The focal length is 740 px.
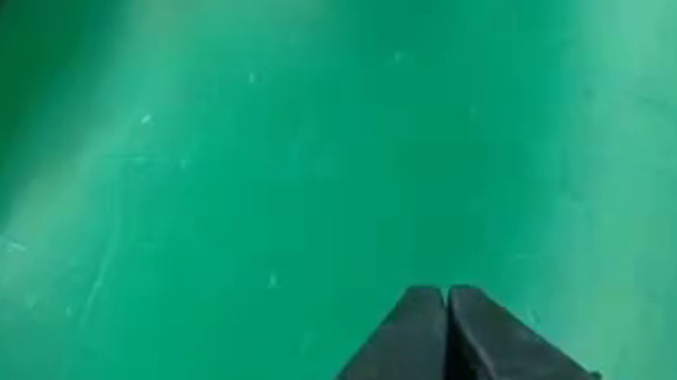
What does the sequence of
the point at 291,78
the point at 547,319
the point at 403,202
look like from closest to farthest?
the point at 547,319 < the point at 403,202 < the point at 291,78

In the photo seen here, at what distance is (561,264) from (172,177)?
0.121 metres

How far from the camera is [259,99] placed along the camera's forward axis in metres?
0.247

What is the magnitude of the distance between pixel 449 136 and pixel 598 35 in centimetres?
6.1

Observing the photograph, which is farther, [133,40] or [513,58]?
[133,40]

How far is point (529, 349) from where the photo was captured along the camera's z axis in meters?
0.081

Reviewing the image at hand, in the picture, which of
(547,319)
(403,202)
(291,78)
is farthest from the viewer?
(291,78)

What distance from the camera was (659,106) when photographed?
0.212 metres

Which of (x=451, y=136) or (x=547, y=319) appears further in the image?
(x=451, y=136)

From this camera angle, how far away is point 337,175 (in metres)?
0.223

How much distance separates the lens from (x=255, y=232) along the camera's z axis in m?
0.217

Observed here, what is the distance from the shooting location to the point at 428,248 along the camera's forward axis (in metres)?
0.202

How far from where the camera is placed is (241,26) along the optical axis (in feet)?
0.888

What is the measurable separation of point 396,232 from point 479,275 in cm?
2.7

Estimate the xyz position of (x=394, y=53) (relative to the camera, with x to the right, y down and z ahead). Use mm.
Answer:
(19, -45, 247)

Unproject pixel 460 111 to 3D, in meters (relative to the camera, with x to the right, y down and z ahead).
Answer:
(0.038, -0.024, 0.227)

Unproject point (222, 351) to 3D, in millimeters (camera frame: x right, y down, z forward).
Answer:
(-30, 43, 198)

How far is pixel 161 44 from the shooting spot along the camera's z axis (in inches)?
10.76

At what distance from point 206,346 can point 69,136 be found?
0.099 m

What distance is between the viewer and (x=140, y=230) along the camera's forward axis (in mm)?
226

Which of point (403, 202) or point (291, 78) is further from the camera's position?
point (291, 78)

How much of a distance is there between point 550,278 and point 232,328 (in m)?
0.085

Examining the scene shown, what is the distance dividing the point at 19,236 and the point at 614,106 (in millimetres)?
185
